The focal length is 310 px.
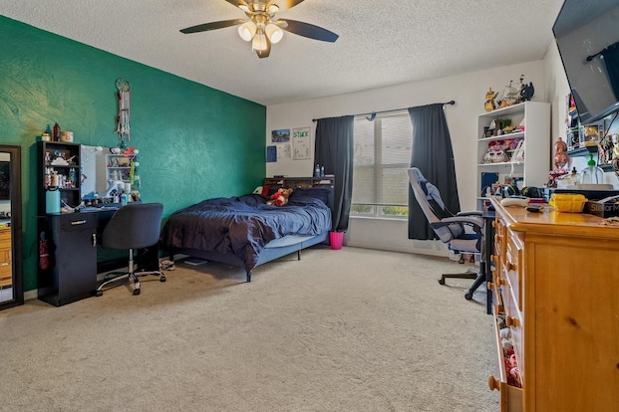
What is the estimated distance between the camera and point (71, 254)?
2.69 m

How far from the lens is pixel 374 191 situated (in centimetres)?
486

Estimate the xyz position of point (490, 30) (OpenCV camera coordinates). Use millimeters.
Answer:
(1680, -1629, 2845)

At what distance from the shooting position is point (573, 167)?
2414mm

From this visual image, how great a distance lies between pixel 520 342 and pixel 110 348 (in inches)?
86.3

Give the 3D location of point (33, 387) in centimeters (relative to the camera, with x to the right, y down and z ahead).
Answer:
(-139, 92, 154)

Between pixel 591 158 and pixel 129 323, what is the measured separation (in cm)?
329

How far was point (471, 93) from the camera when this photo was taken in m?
3.97

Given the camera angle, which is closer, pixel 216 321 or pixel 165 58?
pixel 216 321

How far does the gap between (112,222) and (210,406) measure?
2.09m

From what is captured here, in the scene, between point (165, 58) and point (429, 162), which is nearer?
point (165, 58)

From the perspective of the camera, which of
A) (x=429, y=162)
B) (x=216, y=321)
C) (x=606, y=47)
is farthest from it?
(x=429, y=162)

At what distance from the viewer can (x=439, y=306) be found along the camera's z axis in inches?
101

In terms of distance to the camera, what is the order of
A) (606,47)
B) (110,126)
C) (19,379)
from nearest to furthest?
(606,47)
(19,379)
(110,126)

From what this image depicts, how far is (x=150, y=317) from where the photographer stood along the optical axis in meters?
2.36

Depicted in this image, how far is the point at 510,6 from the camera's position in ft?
8.06

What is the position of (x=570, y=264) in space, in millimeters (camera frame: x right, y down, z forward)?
(753, 168, 882)

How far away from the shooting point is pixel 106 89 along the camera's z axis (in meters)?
3.35

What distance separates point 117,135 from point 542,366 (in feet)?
13.2

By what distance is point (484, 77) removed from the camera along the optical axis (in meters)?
3.88

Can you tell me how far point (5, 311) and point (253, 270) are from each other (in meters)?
2.15

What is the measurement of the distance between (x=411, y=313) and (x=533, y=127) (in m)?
2.35

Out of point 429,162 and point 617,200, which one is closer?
point 617,200
